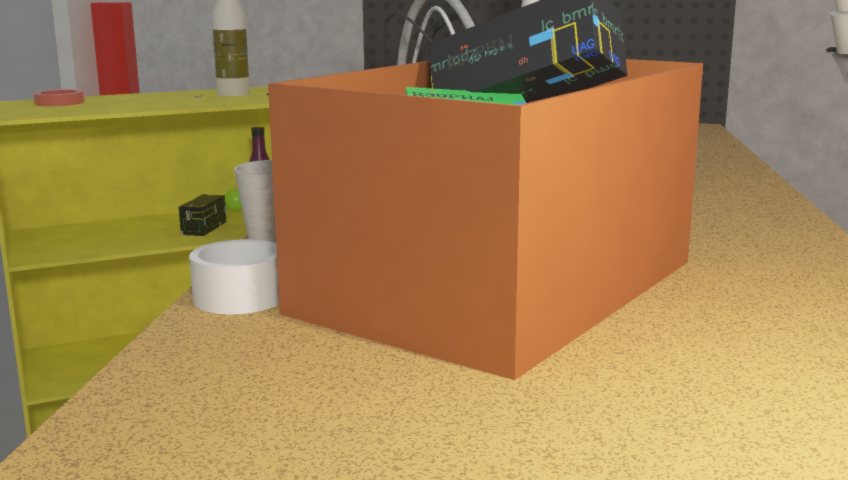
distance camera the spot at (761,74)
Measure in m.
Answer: 4.01 metres
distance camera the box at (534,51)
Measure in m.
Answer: 0.91 metres
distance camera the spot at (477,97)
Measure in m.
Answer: 0.93 metres
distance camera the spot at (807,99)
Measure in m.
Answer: 3.98 metres
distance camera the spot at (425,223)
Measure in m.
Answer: 0.77 metres
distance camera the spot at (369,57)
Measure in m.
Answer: 2.01 metres
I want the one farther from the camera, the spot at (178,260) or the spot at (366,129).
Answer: the spot at (178,260)
